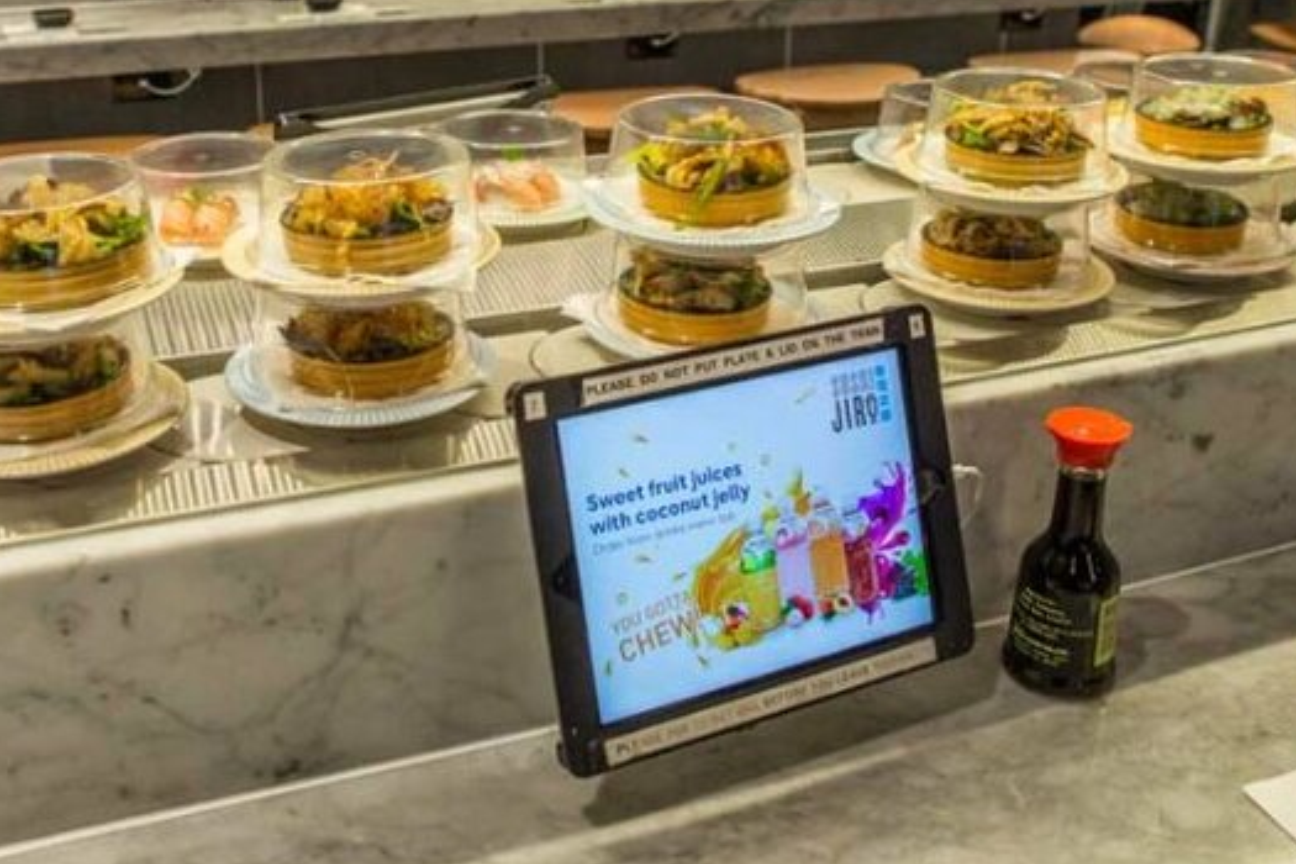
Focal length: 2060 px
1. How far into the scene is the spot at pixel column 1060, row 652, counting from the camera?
Approximately 1.18 meters
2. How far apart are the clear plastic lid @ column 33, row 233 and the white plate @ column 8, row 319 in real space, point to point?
Approximately 0.05 meters
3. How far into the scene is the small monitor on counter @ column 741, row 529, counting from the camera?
Approximately 1.10 meters
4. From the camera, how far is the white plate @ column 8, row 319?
Approximately 1.07 meters
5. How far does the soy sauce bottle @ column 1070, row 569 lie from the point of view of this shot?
Approximately 1.18 meters
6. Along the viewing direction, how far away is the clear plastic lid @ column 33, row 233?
Approximately 1.09 meters
